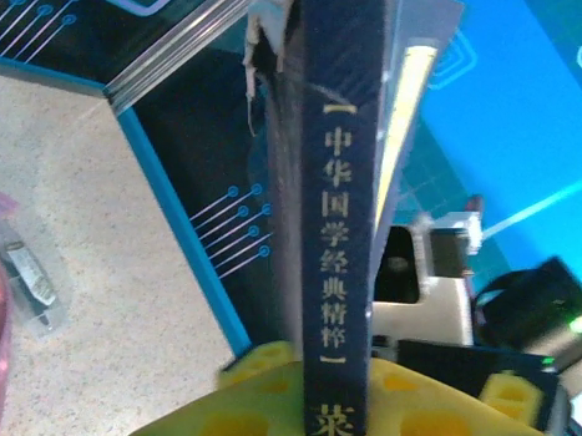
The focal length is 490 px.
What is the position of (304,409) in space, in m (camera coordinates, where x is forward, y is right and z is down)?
(0.070, 0.002, 0.027)

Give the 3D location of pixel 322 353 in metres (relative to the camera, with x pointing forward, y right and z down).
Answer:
(0.067, 0.004, 0.019)

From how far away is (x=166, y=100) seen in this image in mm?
848

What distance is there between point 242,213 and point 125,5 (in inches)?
13.71

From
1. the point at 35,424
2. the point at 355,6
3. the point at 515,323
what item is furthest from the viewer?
the point at 35,424

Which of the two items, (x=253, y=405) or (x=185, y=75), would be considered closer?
(x=253, y=405)

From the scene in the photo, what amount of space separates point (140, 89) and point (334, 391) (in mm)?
851

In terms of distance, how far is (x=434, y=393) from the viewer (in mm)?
75

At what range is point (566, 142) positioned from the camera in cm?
60.0

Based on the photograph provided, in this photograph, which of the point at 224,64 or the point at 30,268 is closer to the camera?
the point at 30,268

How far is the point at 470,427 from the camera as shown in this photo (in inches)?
2.67

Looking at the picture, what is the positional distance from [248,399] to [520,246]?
2.084 feet

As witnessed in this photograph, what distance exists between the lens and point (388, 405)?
0.072m

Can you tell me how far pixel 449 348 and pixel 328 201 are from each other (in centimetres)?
17.9

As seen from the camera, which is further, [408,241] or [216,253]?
[216,253]

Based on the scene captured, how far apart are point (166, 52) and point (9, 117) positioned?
0.280m

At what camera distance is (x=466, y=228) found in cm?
22.8

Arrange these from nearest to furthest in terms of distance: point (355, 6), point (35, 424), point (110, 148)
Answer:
point (355, 6) → point (35, 424) → point (110, 148)

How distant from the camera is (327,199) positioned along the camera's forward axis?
63mm

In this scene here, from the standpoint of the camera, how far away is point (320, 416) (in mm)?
69

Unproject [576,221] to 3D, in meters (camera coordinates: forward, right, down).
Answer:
(0.600, 0.371, 0.004)

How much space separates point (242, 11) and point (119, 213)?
365mm

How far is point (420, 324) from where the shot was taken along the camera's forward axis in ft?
0.794
